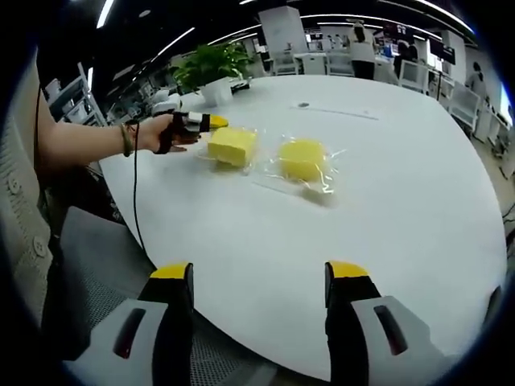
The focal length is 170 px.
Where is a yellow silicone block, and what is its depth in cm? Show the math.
Pixel: (231, 145)
Endpoints: (210, 139), (253, 152)
Size in the image = √((253 − 210)² + (152 − 139)²) = 45 px
Actual size ≈ 9.5 cm
Depth = focal length × actual size / size in the image = 170 × 9.5 / 45 = 35.9 cm
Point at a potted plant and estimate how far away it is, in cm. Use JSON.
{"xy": [206, 70], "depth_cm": 57.4}
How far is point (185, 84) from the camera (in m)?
0.69
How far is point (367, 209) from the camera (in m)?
0.22
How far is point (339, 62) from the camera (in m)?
2.01
